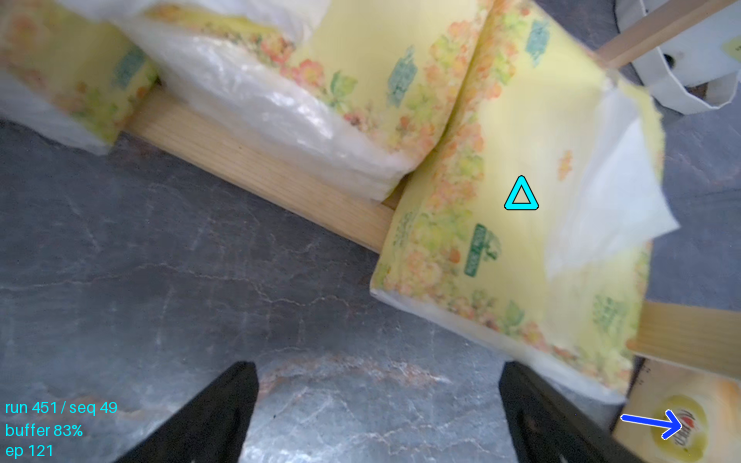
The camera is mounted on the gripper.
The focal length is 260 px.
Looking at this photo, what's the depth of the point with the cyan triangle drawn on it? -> 0.090m
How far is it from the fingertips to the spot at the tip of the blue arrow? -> 0.219m
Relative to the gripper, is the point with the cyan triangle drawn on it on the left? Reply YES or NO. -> NO
